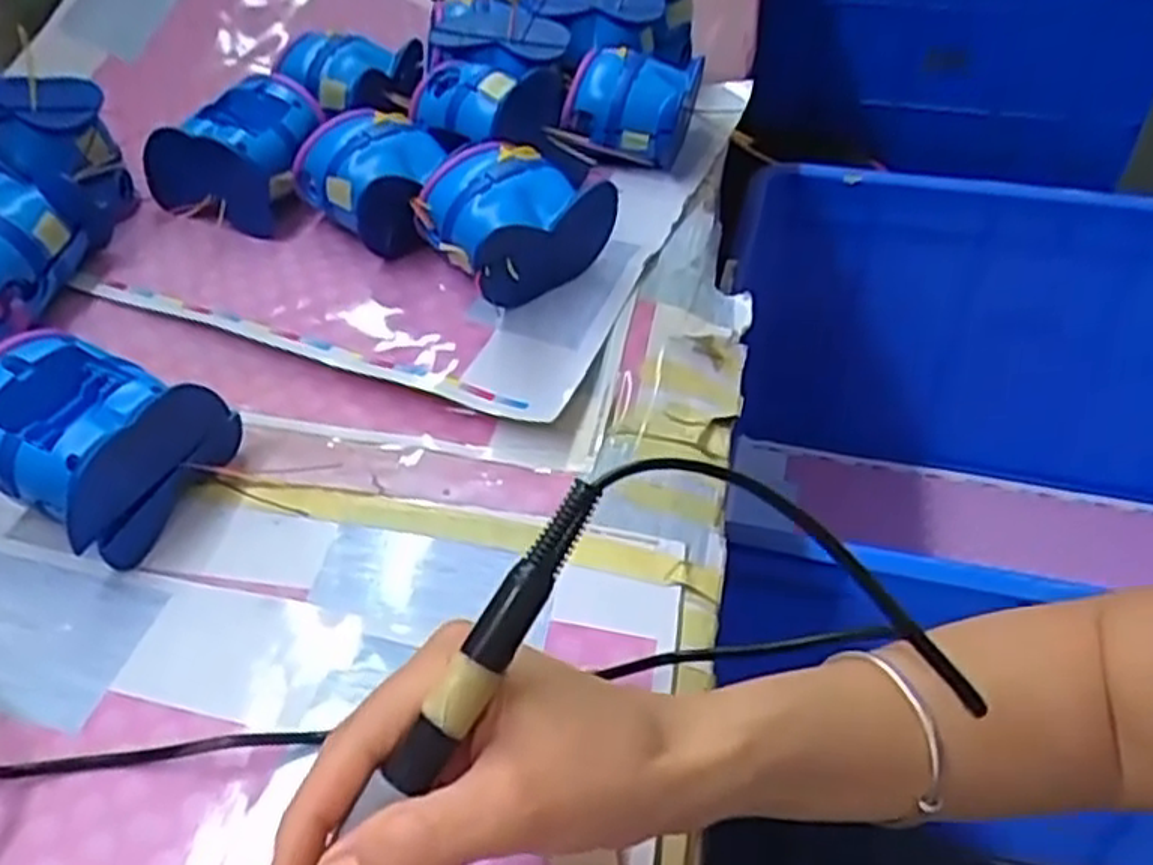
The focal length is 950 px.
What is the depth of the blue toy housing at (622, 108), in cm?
65.2
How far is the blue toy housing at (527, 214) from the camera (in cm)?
54.8
